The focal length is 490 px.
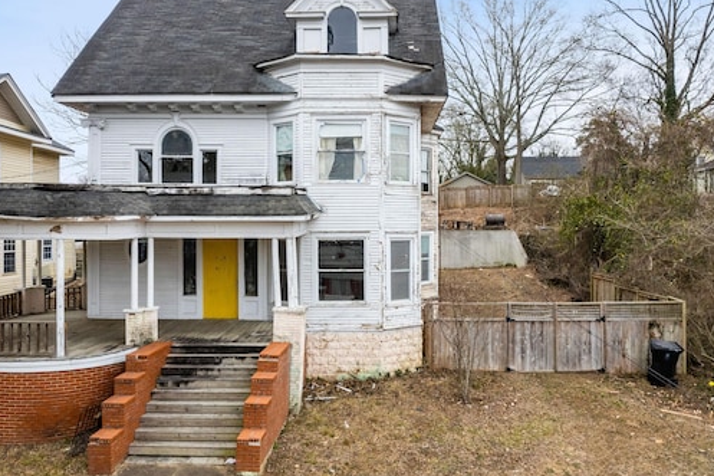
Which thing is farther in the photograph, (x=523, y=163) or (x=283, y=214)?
(x=523, y=163)

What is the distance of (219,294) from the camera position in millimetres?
12423

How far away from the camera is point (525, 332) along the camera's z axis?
38.6 ft

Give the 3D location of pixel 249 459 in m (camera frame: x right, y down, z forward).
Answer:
(-1.62, 3.30, 7.52)

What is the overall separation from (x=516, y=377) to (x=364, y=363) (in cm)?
352

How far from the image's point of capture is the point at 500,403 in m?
10.2

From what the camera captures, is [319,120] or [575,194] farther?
[575,194]

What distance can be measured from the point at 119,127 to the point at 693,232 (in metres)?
15.8

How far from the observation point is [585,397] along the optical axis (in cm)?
1039

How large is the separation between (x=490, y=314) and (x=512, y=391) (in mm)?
2099

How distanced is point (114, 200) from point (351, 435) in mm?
6396

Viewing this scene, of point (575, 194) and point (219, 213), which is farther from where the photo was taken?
point (575, 194)

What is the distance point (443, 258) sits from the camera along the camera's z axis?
24.3m

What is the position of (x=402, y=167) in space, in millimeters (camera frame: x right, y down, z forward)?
(1109, -1714, 11857)

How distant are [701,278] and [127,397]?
14110 millimetres

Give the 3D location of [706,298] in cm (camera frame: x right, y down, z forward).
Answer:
(806, 138, 1153)

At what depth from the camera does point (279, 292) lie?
1056 centimetres

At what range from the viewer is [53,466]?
7.89 meters

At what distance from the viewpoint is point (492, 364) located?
1187 cm

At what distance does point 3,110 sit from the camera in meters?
19.0

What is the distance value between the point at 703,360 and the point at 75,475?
1304cm

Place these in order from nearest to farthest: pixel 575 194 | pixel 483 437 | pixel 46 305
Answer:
pixel 483 437
pixel 46 305
pixel 575 194

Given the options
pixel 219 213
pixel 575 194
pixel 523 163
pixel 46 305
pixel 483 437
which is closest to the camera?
pixel 483 437
